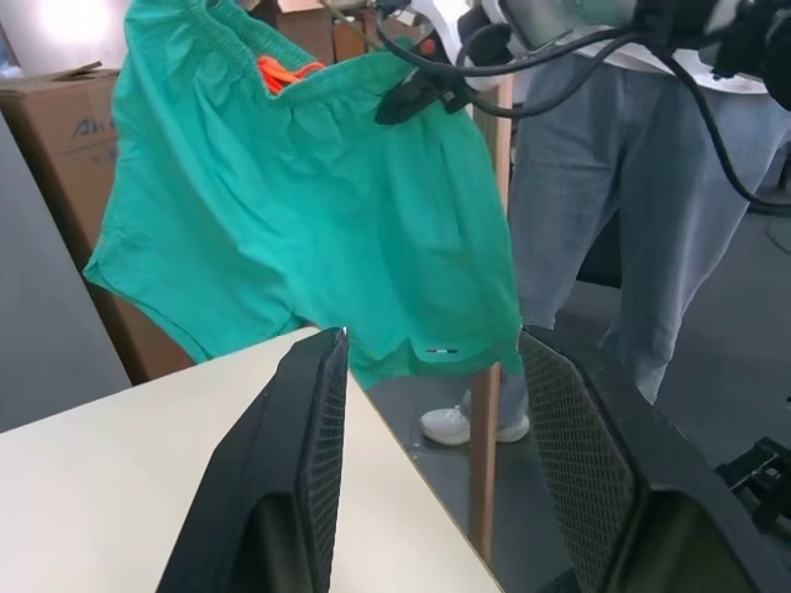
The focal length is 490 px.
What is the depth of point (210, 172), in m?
0.45
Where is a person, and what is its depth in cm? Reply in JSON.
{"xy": [668, 198], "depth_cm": 74.7}
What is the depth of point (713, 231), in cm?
76.6
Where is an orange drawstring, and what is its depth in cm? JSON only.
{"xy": [281, 69], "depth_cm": 42.9}
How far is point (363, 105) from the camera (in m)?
0.42
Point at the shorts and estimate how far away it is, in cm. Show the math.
Pixel: (310, 222)
Endpoints: (117, 155), (512, 258)
Size in the image = sqrt((512 - 117)^2 + (258 - 155)^2) = 408 px
Physical size ≈ 37.3 cm
Distance from the camera = focal length * physical size / size in the image = 490 * 37.3 / 408 = 44.8 cm
